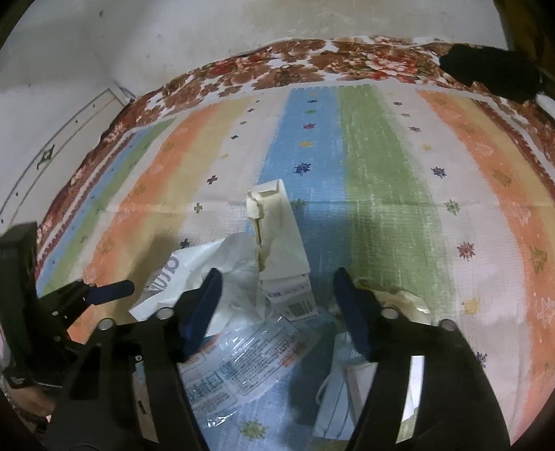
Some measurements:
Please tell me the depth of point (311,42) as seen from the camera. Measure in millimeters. About 595 mm.
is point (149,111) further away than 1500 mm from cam No
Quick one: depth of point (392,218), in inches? Roughly 8.2 in from the viewpoint.
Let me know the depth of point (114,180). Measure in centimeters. About 46.8 cm from the camera.
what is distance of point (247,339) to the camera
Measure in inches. I'd estimate 6.8 in.
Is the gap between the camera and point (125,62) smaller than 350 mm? No
